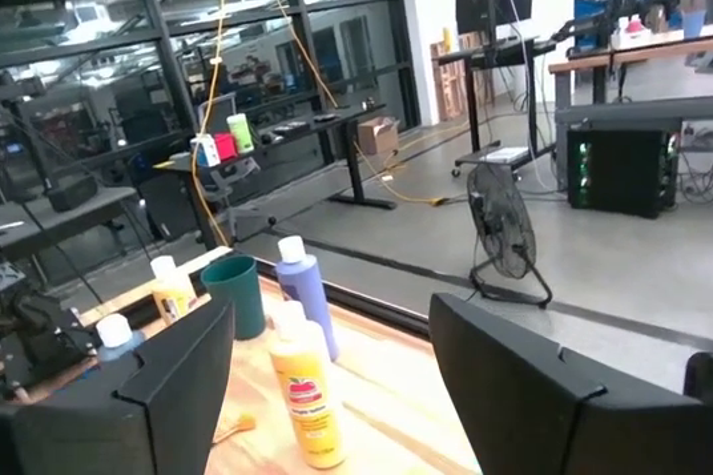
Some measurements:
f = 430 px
Move the end effector until it points at the white cap near x=113, y=329 — how far in each direction, sideways and vertical?
Left: 7.5 inches and down: 7.0 inches
How far does the arm still need to advance before the fingertips are even with the yellow-and-red bottle near x=297, y=353?
8.0 inches
Tell me how much farther the gripper must advance to line up with the white cap near x=113, y=329.
10.4 inches
Sideways and up-down adjustment to point the claw at the yellow-and-red bottle near x=297, y=353?
Left: 0.5 inches and down: 6.3 inches
